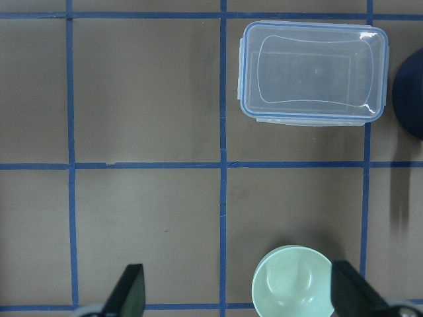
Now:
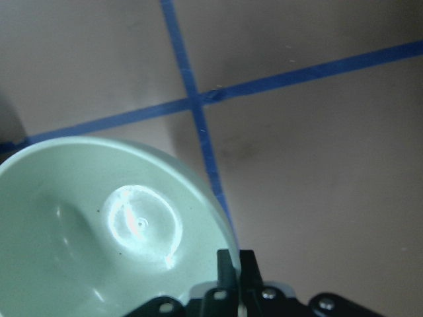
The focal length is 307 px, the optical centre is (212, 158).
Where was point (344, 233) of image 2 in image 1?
[261, 241]
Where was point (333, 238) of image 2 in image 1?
[255, 243]
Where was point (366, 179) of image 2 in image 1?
[276, 214]
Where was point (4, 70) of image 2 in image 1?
[97, 109]
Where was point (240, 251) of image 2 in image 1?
on the gripper
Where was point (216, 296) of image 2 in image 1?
on the gripper
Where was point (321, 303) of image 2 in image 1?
on the gripper
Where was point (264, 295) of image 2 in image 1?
on the gripper
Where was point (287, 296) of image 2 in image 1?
on the gripper
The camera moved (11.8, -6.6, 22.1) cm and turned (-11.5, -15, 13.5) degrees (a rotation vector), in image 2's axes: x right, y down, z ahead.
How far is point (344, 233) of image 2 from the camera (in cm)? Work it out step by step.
In image 1: (261, 241)
Lens distortion: small
Without the rotation = (261, 241) rotated by (11.5, 15, -13.5) degrees = (358, 158)
Shift in y = 158 − 233 = -75 px
Pixels from centre = 158 − 158 = 0 px
Depth = (focal length × move down − pixels from centre × move ahead) / shift = (307 × (-6.6) − 0 × 22.1) / (-75) = (-2026.2 − 0) / (-75) = -2026.2 / (-75) = 27.0 cm
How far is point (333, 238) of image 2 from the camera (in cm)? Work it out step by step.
In image 1: (255, 243)
Lens distortion: small
Without the rotation = (255, 243) rotated by (11.5, 15, -13.5) degrees = (352, 161)
Shift in y = 161 − 238 = -77 px
Pixels from centre = 161 − 158 = 3 px
Depth = (focal length × move down − pixels from centre × move ahead) / shift = (307 × (-6.6) − 3 × 22.1) / (-77) = (-2026.2 − 66.3) / (-77) = -2092.5 / (-77) = 27.2 cm
